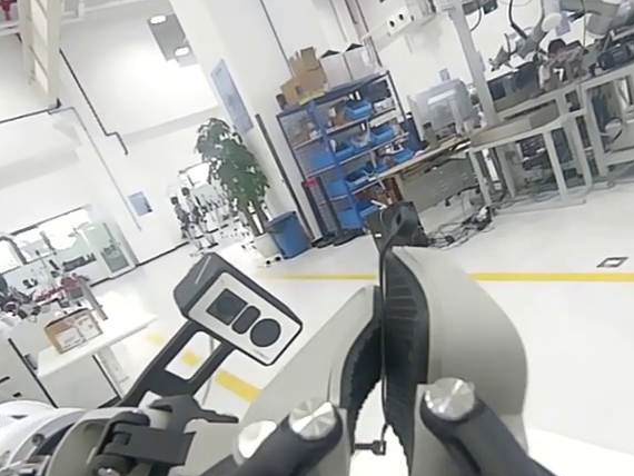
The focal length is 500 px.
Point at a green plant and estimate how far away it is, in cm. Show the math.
Location: (235, 170)
Opposite edges: (200, 127), (265, 211)
Span in the image = √((265 - 200)² + (211 - 127)²) = 106 px
Physical span ≈ 116.5 cm
Distance from the camera = focal length · physical span / span in the image = 500 · 116.5 / 106 = 549.5 cm
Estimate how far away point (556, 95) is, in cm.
388.1
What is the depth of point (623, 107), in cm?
376.0
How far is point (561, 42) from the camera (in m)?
4.146
